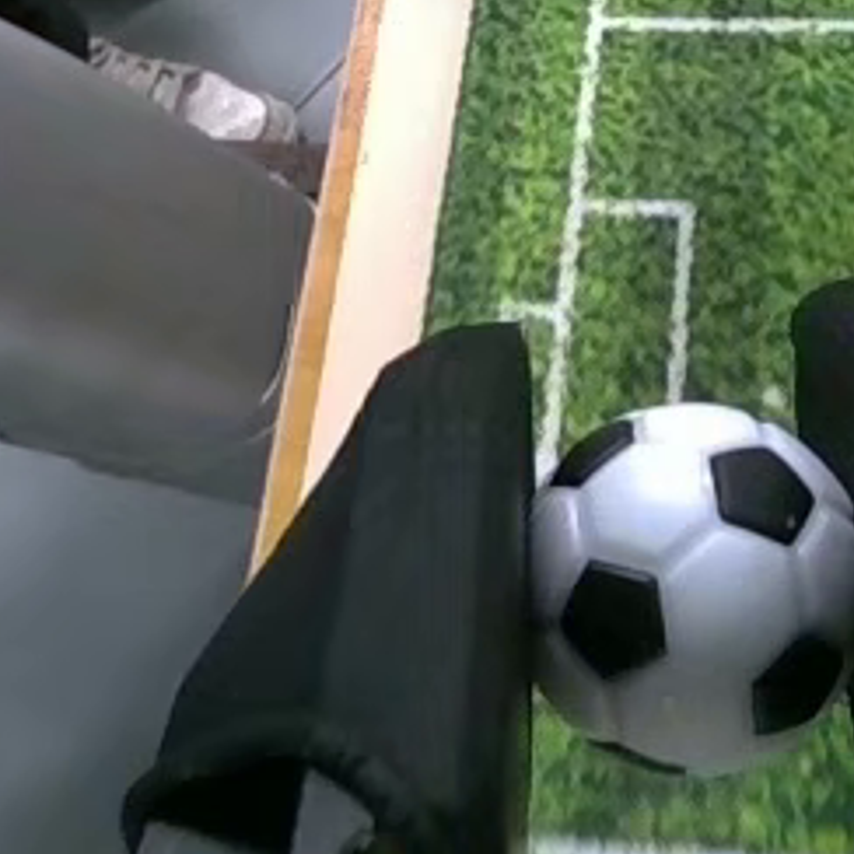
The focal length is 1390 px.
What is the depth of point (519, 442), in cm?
8.1
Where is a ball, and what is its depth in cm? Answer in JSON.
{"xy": [694, 547], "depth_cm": 7.6}
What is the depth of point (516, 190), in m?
0.169
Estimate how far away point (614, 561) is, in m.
0.077
